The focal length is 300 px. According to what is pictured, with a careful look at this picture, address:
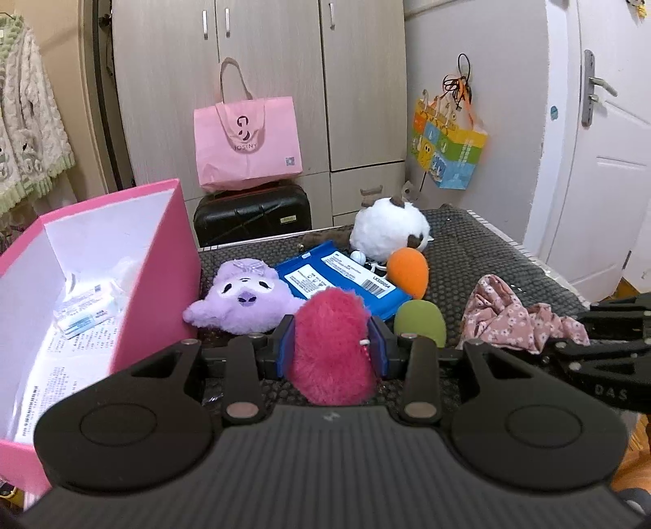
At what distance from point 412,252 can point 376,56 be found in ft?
3.297

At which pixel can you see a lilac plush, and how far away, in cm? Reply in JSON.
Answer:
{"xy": [244, 297], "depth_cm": 24.3}

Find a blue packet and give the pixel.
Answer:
(346, 280)

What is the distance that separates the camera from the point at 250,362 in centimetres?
8.5

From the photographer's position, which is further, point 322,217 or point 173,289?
point 322,217

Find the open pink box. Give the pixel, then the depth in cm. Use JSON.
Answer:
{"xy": [159, 276], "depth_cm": 17.6}

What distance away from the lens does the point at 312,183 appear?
1.132 meters

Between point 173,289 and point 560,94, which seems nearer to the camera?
point 173,289

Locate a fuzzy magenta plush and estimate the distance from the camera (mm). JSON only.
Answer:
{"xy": [332, 346], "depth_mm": 135}

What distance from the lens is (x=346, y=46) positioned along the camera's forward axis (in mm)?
912

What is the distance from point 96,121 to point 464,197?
137.3 centimetres

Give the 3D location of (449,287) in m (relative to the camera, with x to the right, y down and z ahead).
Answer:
(0.123, 0.038, 0.294)

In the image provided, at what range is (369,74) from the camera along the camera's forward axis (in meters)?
0.995

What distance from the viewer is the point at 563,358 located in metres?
0.129

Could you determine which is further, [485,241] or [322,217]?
[322,217]

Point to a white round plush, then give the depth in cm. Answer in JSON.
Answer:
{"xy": [389, 232], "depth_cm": 30.5}

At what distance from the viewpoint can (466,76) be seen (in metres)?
0.766

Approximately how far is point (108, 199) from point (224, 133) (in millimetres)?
638

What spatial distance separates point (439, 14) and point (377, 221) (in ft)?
3.221

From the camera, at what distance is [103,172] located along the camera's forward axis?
89.9 centimetres

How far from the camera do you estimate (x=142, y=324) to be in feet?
0.434

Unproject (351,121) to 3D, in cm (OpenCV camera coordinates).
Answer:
(8.1, -48.3, 106.7)
